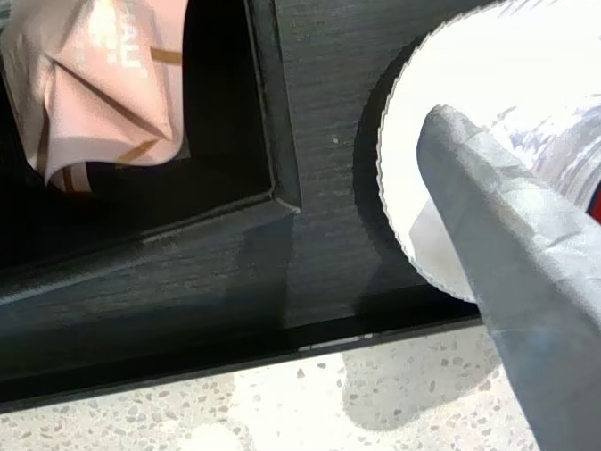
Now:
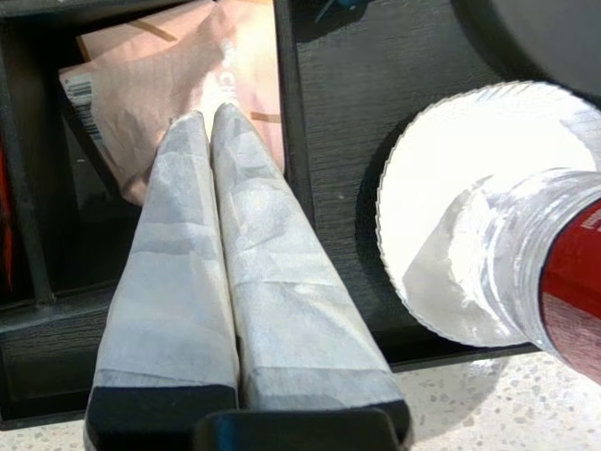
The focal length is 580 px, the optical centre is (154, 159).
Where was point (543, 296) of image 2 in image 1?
hidden
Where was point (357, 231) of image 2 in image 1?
[355, 180]
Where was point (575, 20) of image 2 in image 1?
out of view
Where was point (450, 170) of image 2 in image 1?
[465, 103]
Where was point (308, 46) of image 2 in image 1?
out of view
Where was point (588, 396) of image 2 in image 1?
out of view
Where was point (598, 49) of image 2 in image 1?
out of view
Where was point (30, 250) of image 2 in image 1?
out of view
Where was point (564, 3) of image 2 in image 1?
out of view
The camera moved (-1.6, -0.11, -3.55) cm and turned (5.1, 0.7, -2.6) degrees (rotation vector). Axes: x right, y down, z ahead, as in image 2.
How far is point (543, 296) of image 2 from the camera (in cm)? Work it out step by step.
Same point in image 1: hidden, so can't triangulate
Depth ≈ 17.5 cm
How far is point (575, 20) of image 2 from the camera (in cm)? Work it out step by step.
Same point in image 1: out of view, so can't triangulate
Depth ≈ 21.5 cm
